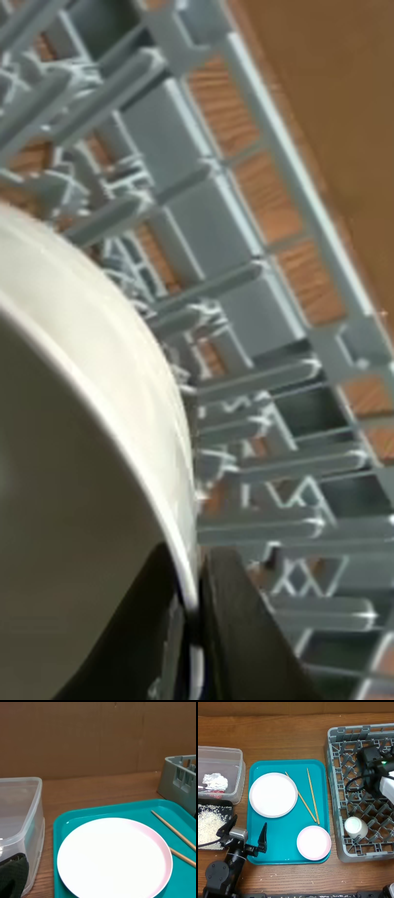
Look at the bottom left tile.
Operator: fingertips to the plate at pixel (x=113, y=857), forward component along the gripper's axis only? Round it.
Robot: Close to 6 inches.
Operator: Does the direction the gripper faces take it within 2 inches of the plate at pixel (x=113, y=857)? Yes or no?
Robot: no
